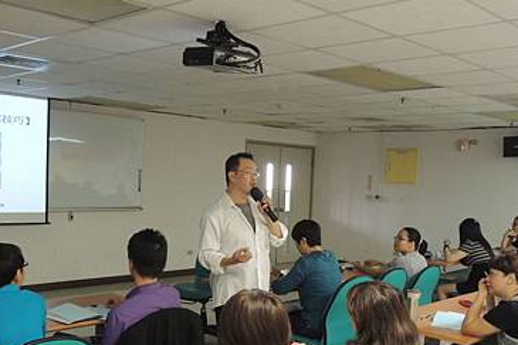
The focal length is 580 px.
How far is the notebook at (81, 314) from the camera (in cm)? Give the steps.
Edges: (47, 310), (106, 317)
Actual size ≈ 36.1 cm
Size in the image = √((106 − 47)² + (317 − 310)²) = 59 px
Depth = focal length × actual size / size in the image = 580 × 36.1 / 59 = 354.9 cm
